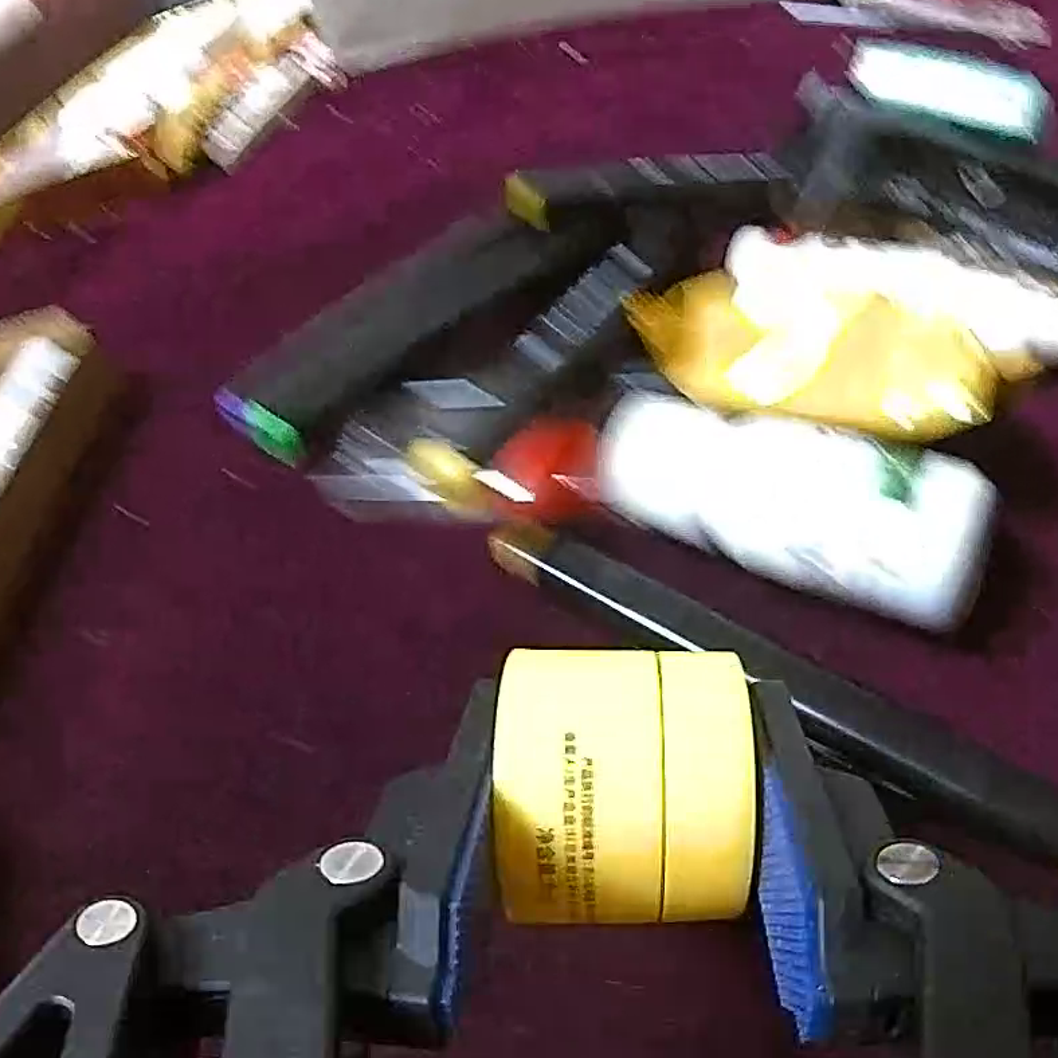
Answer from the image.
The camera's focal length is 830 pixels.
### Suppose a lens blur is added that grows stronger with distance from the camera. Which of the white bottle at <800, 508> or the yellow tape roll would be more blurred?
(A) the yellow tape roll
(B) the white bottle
B

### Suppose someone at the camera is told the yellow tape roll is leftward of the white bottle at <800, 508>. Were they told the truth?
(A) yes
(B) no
A

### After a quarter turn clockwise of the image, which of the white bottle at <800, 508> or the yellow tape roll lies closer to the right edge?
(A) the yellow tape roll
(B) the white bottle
B

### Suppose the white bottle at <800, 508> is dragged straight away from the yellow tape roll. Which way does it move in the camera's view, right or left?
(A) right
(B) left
A

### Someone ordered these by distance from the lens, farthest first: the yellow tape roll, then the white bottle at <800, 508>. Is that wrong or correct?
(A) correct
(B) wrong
B

